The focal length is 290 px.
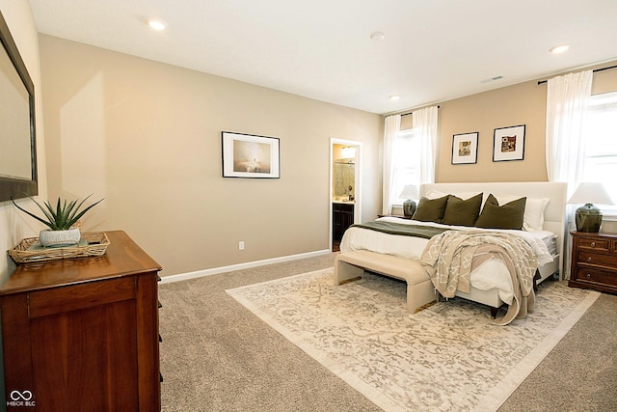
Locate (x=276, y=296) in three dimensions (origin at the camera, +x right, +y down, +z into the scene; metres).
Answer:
(-0.36, 1.01, 3.27)

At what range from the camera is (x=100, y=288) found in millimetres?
1150

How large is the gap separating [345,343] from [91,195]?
3.04 metres

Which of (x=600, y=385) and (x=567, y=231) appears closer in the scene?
(x=600, y=385)

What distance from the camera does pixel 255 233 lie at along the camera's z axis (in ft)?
14.7

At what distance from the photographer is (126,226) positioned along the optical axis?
342 centimetres

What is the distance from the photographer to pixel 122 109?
11.0 ft

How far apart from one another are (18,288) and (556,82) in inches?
213

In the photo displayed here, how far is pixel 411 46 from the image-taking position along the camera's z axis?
10.3ft

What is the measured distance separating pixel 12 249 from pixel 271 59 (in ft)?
9.94

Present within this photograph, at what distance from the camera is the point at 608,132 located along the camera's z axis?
11.6ft

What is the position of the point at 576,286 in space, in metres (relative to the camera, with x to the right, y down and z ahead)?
(3.17, 0.95, 3.49)

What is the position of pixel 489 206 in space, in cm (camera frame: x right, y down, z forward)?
(239, 1, 388)

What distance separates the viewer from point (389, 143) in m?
5.89

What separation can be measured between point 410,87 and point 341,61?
1466mm

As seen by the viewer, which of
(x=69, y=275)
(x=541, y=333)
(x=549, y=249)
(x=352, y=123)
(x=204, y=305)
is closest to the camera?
(x=69, y=275)

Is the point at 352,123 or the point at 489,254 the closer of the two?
the point at 489,254

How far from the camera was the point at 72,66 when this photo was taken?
3055 mm

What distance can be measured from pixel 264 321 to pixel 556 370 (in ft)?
7.11

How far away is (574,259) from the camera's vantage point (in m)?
3.51

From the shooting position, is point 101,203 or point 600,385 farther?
point 101,203

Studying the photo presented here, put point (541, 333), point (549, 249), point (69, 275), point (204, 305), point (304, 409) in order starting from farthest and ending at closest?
point (549, 249) → point (204, 305) → point (541, 333) → point (304, 409) → point (69, 275)

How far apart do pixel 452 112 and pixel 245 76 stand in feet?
11.3
